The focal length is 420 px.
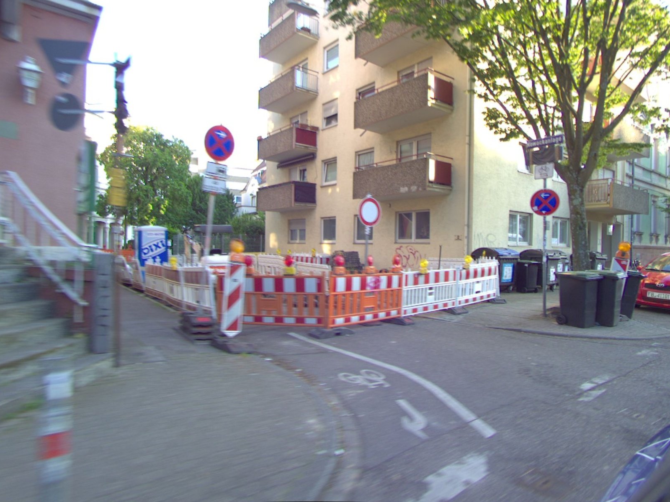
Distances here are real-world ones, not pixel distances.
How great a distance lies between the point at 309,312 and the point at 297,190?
460 inches

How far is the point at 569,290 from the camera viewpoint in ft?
28.4

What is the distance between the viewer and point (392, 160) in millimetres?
17155

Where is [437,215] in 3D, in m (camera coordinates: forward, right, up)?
(15.41, 3.75, 1.27)

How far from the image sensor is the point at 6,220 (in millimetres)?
4790

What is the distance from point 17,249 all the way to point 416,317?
24.6 feet

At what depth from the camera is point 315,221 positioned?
832 inches

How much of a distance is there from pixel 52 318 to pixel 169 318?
363 cm

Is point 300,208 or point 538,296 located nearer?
point 538,296

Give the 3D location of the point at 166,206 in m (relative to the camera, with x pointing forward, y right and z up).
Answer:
(42.94, -17.73, 4.52)

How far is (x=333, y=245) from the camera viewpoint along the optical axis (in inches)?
789

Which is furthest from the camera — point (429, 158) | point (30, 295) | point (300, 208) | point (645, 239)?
point (645, 239)

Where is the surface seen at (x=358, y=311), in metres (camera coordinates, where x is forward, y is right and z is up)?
(9.84, 0.55, -1.38)

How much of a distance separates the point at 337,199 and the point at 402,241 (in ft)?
14.9

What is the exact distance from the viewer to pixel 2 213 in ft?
18.5

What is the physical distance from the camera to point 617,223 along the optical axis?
2367 centimetres

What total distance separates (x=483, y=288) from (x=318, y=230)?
11016 millimetres

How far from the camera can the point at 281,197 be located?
21.0m

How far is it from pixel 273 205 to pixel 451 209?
993cm

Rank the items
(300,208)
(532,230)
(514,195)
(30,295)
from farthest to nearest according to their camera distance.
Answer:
1. (300,208)
2. (532,230)
3. (514,195)
4. (30,295)

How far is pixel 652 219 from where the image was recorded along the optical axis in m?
26.8

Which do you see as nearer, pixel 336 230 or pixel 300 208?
pixel 336 230
